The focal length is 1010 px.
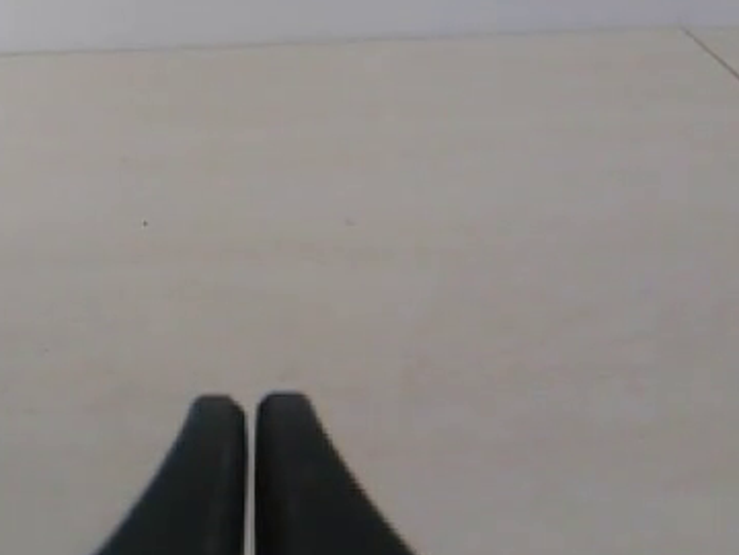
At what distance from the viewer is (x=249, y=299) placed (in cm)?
45.1

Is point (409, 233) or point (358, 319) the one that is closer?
point (358, 319)

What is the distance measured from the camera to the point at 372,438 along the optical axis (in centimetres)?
38.6

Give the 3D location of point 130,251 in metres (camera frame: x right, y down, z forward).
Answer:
(-0.114, -0.012, 0.476)

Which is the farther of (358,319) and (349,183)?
(349,183)

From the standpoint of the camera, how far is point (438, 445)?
387 millimetres

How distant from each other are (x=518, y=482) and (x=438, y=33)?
399 millimetres

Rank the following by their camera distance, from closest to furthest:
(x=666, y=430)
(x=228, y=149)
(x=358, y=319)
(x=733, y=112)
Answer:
(x=666, y=430), (x=358, y=319), (x=228, y=149), (x=733, y=112)

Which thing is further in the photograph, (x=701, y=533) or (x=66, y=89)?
(x=66, y=89)

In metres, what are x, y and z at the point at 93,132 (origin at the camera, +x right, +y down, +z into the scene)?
(-0.160, -0.083, 0.570)

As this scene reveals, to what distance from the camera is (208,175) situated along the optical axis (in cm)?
53.6

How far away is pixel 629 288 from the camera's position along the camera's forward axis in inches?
18.69

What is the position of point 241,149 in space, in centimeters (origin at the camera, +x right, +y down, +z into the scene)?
(-7.2, -7.2, 56.3)

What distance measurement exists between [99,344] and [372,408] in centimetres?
11.8

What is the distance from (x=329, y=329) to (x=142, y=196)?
14.2 centimetres

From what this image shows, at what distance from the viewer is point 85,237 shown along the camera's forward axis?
0.483 metres

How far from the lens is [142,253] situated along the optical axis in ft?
1.558

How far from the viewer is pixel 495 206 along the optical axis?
1.726 ft

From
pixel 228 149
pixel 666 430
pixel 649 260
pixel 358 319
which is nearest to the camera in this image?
pixel 666 430

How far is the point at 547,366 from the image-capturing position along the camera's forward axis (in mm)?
426

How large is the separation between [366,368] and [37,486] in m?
0.136

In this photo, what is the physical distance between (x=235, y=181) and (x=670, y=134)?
0.254 m

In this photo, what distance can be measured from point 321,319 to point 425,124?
196 mm
